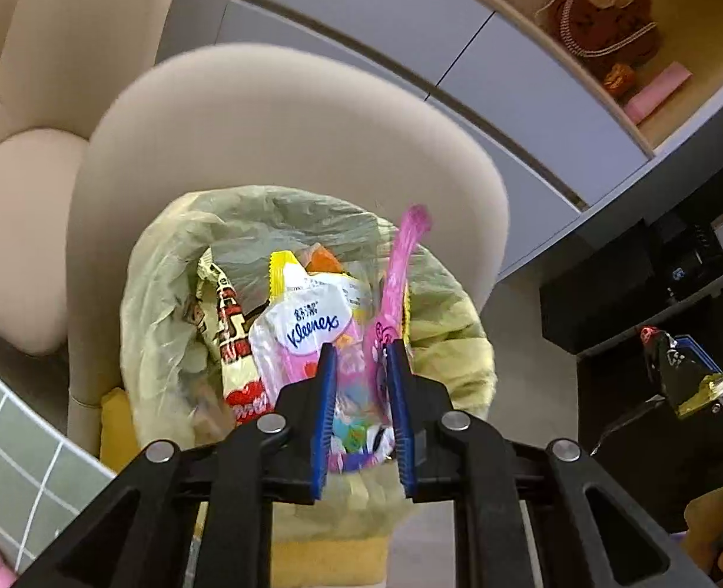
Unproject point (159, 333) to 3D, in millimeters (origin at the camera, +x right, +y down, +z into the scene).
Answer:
(-93, 20, 147)

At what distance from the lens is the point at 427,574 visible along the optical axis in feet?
3.097

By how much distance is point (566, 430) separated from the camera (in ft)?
4.777

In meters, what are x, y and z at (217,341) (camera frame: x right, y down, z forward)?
(-0.073, 0.025, 0.173)

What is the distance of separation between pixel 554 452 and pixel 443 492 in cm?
2.6

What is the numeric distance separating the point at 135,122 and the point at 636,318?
192.8 centimetres

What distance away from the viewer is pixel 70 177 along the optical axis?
20.04 inches

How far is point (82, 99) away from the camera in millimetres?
442

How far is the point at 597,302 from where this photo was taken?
142.6 centimetres

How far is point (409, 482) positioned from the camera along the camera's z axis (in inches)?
2.80

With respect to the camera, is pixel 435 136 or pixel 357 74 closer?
pixel 357 74

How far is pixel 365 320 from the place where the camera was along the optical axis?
20.4cm

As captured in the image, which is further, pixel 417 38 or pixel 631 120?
pixel 631 120

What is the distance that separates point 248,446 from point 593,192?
77.5cm

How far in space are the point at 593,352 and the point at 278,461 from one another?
2.047 meters

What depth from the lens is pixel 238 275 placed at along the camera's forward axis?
0.205 metres

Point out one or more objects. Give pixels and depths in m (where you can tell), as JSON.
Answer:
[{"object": "beige chair", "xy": [270, 127], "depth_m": 0.212}, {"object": "trash bin", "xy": [458, 339], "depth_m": 0.257}, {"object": "pink wrapper", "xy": [399, 268]}, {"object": "white Kleenex pack", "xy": [305, 327], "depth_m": 0.190}]

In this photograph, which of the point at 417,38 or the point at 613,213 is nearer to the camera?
the point at 417,38
